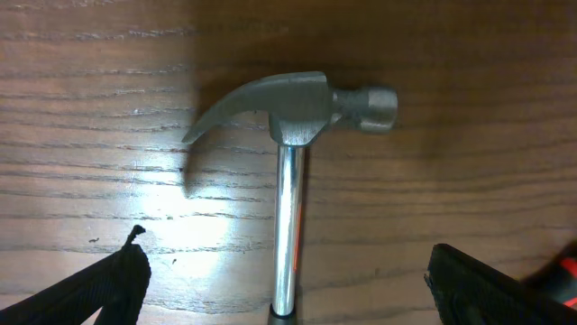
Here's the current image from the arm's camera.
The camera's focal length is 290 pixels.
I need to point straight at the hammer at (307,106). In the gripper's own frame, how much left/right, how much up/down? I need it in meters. right by 0.007 and up by 0.049
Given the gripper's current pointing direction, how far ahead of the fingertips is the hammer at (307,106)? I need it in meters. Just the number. 0.017
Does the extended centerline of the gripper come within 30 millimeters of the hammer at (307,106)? no
